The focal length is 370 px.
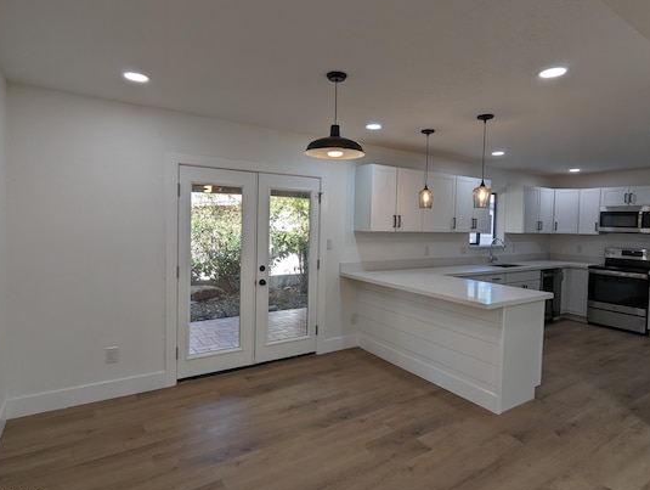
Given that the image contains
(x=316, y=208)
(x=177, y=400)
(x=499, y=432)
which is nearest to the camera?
(x=499, y=432)

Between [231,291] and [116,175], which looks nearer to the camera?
[116,175]

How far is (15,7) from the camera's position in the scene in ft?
6.05

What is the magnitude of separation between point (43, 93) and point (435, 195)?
418 centimetres

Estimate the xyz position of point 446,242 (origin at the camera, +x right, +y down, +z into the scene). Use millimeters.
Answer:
(1828, -41, 5515)

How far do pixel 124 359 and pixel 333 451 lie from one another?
2033 millimetres

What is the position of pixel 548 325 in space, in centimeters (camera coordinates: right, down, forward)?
(349, 124, 571)

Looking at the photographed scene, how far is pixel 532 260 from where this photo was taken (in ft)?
22.0

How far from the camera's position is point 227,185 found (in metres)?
3.75

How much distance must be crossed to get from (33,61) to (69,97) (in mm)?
591

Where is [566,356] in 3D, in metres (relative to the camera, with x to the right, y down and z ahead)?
(2.88, 1.32, 4.36)

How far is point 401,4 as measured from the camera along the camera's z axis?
5.50 ft

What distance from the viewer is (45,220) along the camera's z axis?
3012 millimetres

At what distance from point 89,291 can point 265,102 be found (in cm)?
217

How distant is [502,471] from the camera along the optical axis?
235cm

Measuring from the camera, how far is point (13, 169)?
289 centimetres

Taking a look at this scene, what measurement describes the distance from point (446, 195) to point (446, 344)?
7.33ft

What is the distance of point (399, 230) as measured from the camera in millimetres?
4598

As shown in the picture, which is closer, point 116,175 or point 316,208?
point 116,175

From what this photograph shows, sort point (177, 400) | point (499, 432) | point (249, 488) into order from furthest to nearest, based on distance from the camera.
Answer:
point (177, 400), point (499, 432), point (249, 488)

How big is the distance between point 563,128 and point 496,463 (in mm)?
3066

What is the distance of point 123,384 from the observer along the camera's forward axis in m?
3.37

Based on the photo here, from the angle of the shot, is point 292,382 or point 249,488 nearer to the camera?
point 249,488
